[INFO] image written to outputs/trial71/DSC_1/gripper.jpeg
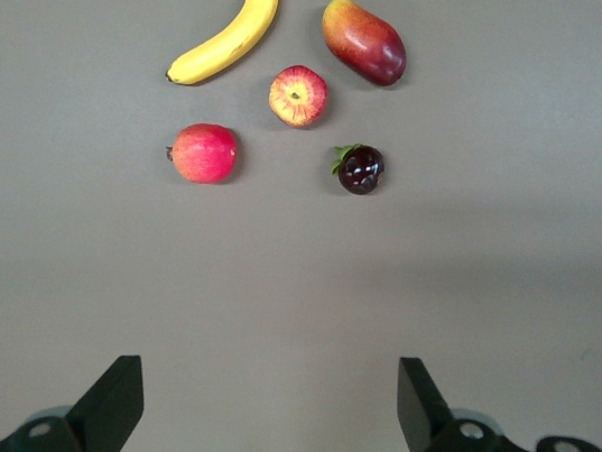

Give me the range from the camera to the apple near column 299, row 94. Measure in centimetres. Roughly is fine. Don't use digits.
fifty centimetres
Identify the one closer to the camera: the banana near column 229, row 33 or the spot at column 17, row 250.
the banana near column 229, row 33
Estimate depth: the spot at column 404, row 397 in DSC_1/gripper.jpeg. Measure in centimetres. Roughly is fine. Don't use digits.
fifteen centimetres
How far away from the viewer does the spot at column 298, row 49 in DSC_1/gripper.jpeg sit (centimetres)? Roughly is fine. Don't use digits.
fifty-six centimetres
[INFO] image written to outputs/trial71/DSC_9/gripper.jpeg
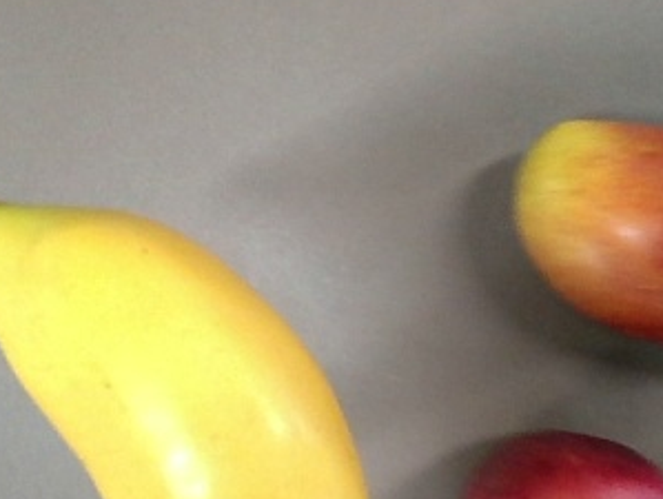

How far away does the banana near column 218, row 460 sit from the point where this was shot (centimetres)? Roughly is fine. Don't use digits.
twelve centimetres
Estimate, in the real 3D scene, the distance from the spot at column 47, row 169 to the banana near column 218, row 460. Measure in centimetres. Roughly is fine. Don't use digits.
twenty-two centimetres
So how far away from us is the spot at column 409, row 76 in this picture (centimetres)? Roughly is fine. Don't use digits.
thirty centimetres
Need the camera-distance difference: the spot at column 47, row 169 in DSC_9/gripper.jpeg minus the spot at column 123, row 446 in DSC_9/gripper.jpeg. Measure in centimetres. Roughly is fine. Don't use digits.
nineteen centimetres
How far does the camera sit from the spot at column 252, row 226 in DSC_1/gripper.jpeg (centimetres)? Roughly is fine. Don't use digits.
fifty-nine centimetres
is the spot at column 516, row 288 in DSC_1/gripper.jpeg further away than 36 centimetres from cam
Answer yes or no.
yes
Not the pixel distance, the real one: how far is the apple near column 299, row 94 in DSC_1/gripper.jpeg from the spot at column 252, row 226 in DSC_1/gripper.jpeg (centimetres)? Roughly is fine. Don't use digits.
nineteen centimetres
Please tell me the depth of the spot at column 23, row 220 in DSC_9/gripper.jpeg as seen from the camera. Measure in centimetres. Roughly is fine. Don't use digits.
thirteen centimetres
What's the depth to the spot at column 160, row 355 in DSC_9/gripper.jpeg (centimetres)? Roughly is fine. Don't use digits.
twelve centimetres
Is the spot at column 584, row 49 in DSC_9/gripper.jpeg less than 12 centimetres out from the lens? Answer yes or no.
no
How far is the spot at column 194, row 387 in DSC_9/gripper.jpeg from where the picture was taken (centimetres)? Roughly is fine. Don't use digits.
twelve centimetres
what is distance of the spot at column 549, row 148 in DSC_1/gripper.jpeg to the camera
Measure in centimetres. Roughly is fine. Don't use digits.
fifty-six centimetres
